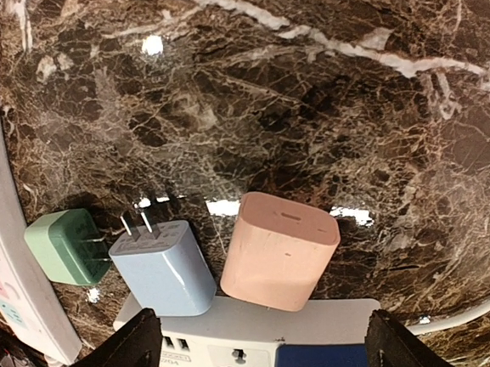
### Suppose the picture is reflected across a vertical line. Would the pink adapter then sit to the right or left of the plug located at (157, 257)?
Left

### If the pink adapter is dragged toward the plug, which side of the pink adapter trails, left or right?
Right

